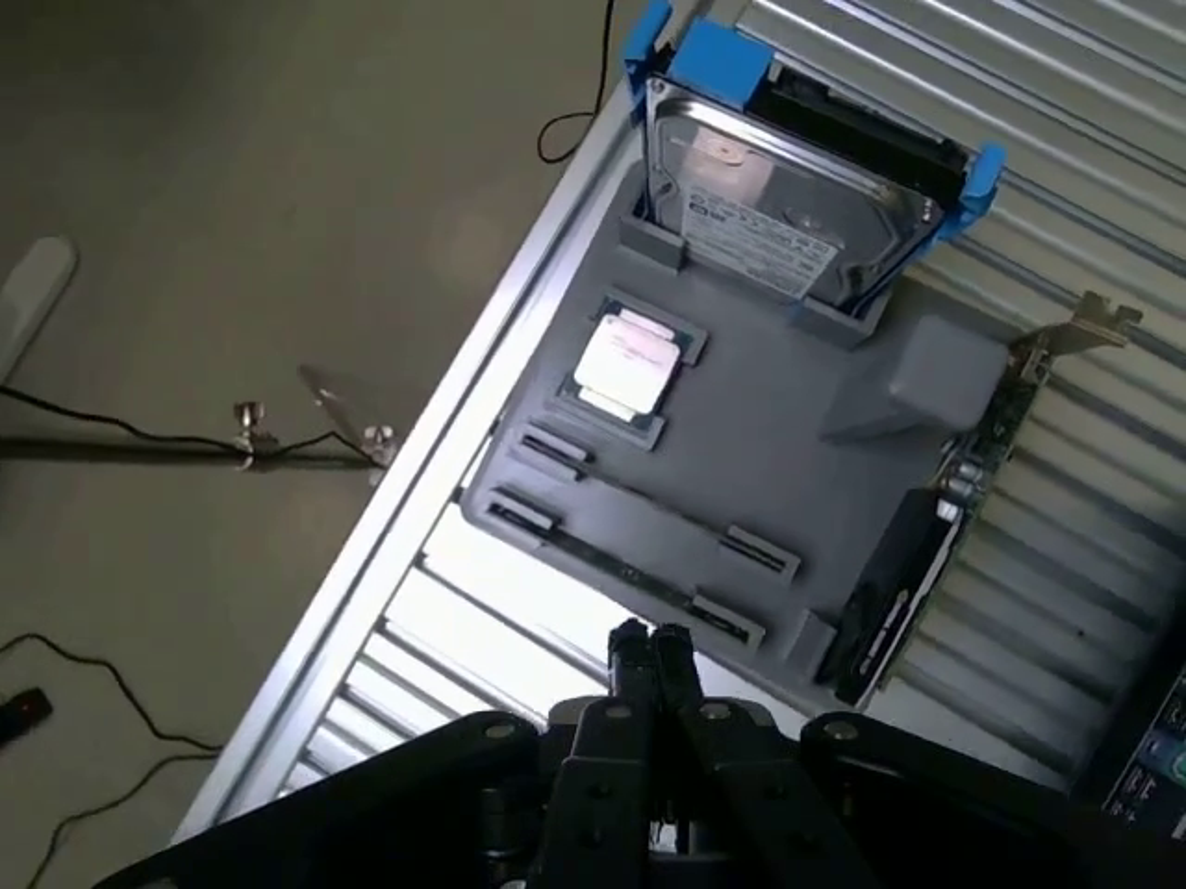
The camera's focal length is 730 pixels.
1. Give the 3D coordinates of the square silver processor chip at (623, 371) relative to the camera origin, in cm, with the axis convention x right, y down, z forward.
(1.5, -3.9, 34.9)
